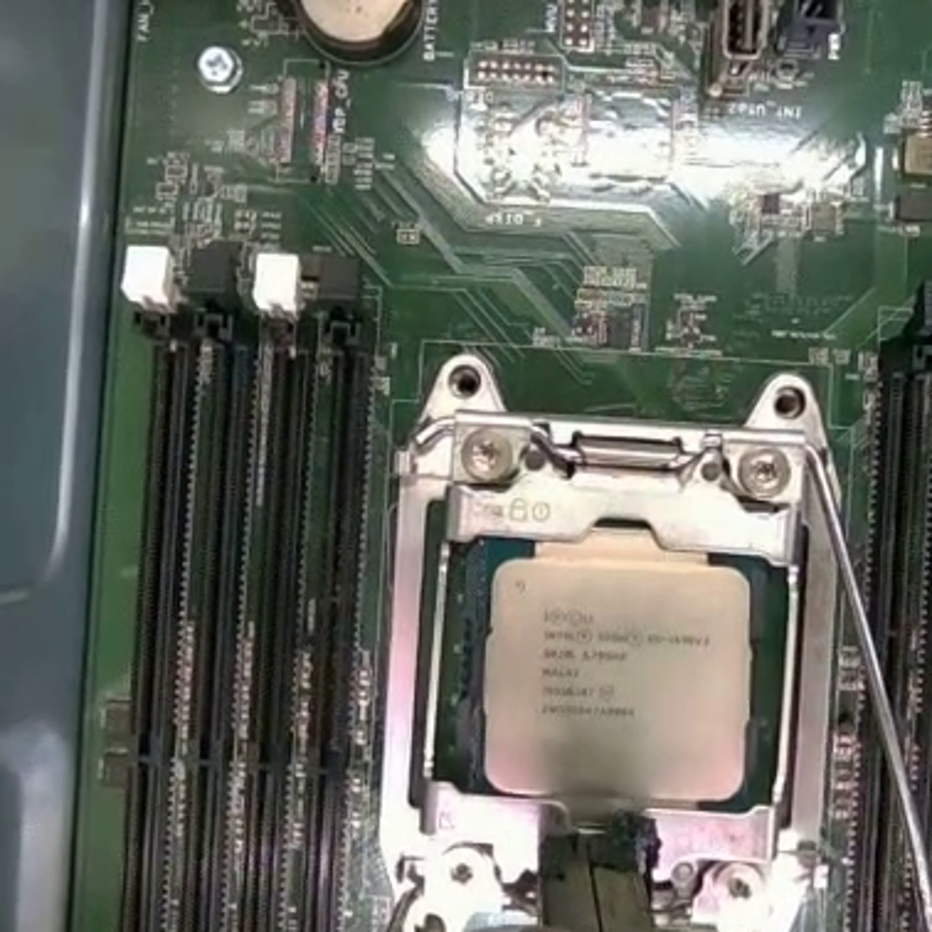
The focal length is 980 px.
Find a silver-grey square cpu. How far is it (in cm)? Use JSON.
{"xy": [620, 671], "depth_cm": 16.2}
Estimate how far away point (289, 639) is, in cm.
16.8
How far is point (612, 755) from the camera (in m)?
0.162
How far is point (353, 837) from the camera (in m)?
0.168
